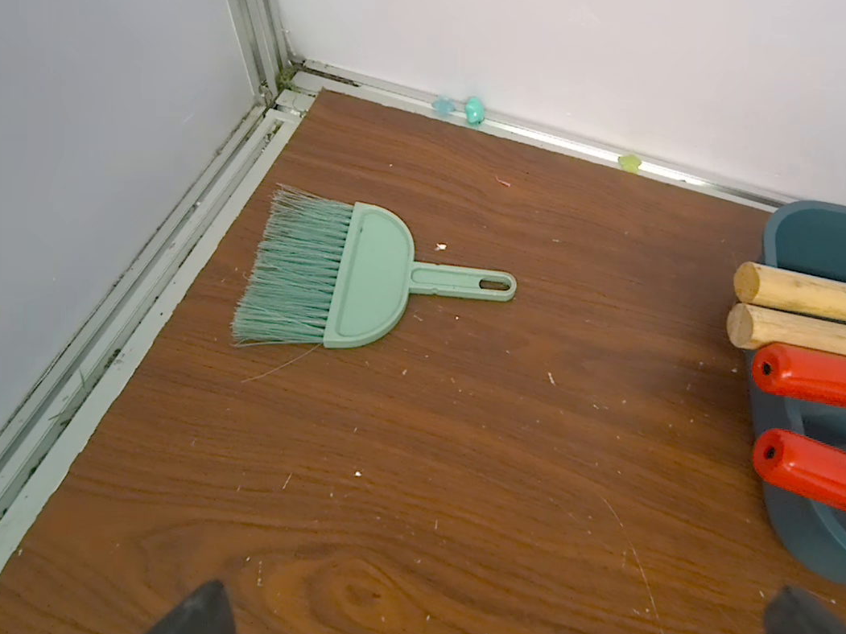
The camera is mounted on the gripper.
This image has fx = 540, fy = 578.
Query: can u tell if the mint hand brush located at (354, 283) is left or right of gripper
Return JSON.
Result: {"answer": "left"}
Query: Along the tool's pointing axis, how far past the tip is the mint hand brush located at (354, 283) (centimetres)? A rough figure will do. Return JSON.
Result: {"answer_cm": 29}
